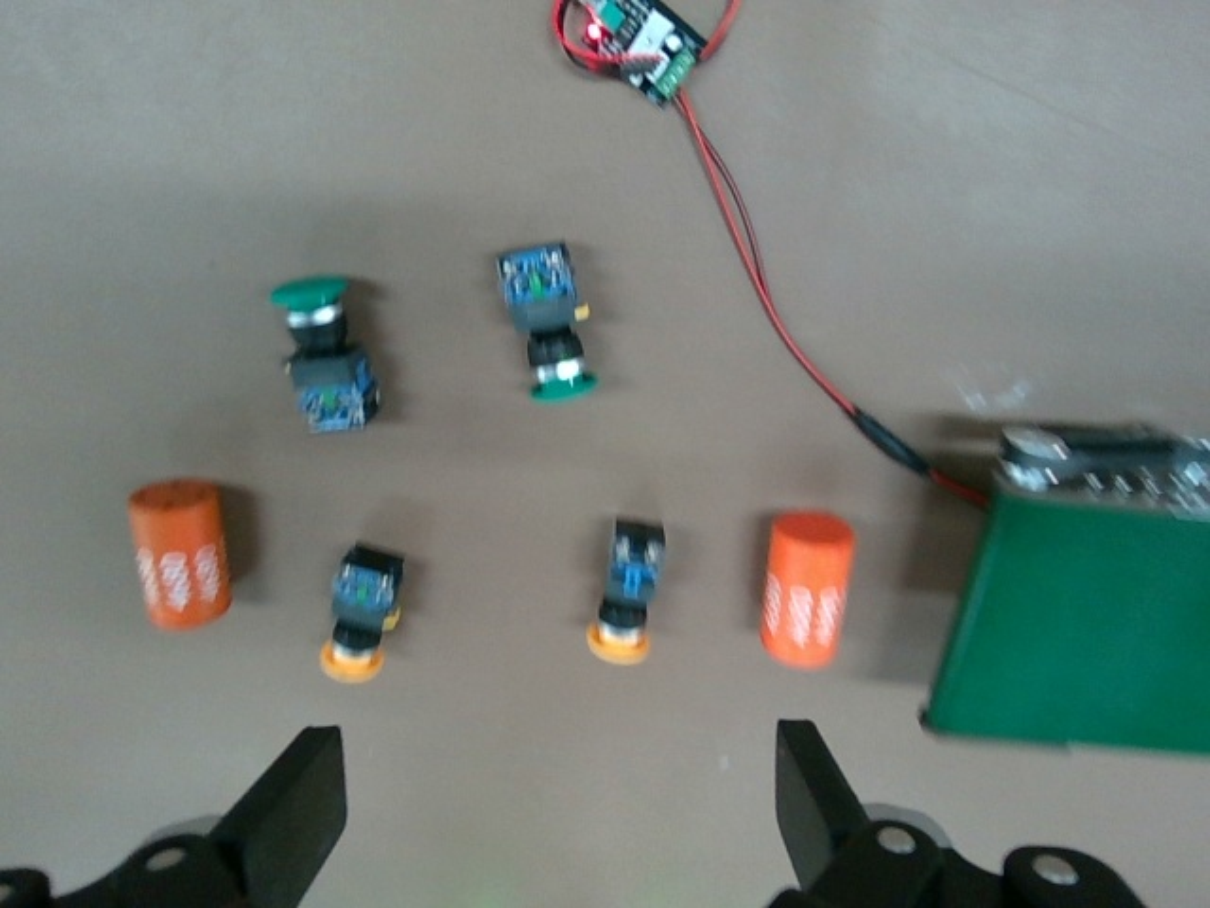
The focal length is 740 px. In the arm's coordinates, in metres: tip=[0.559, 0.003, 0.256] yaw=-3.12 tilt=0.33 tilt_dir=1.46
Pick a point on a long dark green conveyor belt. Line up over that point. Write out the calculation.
Long dark green conveyor belt: pixel (1086, 623)
Going straight down, the gripper lands at: (612, 379)
Offset right in the picture ≈ 0.251 m
Offset up in the picture ≈ -0.111 m
Picture right, in the arm's axes = (cos(yaw), sin(yaw)) = (cos(-3.12), sin(-3.12)) = (-1.000, -0.022)
Picture up, in the arm's axes = (-sin(yaw), cos(yaw)) = (0.022, -1.000)
Move = offset right * picture right + offset up * picture up = 0.251 * (-1.000, -0.022) + (-0.111) * (0.022, -1.000) = (-0.253, 0.105) m
Goal = tip + move = (0.559, 0.003) + (-0.253, 0.105) = (0.306, 0.108) m
Length of the move = sqrt((-0.253)^2 + 0.105^2) = 0.274 m
Already lined up (within 0.02 m)? 0.274 >= 0.02, so no
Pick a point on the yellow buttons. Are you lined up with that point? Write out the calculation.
Yellow buttons: pixel (360, 608)
Going straight down, the gripper lands at: (612, 379)
Offset right in the picture ≈ -0.153 m
Offset up in the picture ≈ -0.132 m
Picture right, in the arm's axes = (cos(yaw), sin(yaw)) = (cos(-3.12), sin(-3.12)) = (-1.000, -0.022)
Picture up, in the arm's axes = (-sin(yaw), cos(yaw)) = (0.022, -1.000)
Move = offset right * picture right + offset up * picture up = -0.153 * (-1.000, -0.022) + (-0.132) * (0.022, -1.000) = (0.150, 0.135) m
Goal = tip + move = (0.559, 0.003) + (0.150, 0.135) = (0.709, 0.138) m
Length of the move = sqrt(0.150^2 + 0.135^2) = 0.202 m
Lined up (within 0.02 m)? 0.202 >= 0.02, so no
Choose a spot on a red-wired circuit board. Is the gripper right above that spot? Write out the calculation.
Red-wired circuit board: pixel (645, 40)
Going straight down, the gripper lands at: (612, 379)
Offset right in the picture ≈ 0.018 m
Offset up in the picture ≈ 0.167 m
Picture right, in the arm's axes = (cos(yaw), sin(yaw)) = (cos(-3.12), sin(-3.12)) = (-1.000, -0.022)
Picture up, in the arm's axes = (-sin(yaw), cos(yaw)) = (0.022, -1.000)
Move = offset right * picture right + offset up * picture up = 0.018 * (-1.000, -0.022) + 0.167 * (0.022, -1.000) = (-0.014, -0.167) m
Goal = tip + move = (0.559, 0.003) + (-0.014, -0.167) = (0.545, -0.164) m
Length of the move = sqrt((-0.014)^2 + (-0.167)^2) = 0.168 m
Lined up (within 0.02 m)? 0.168 >= 0.02, so no
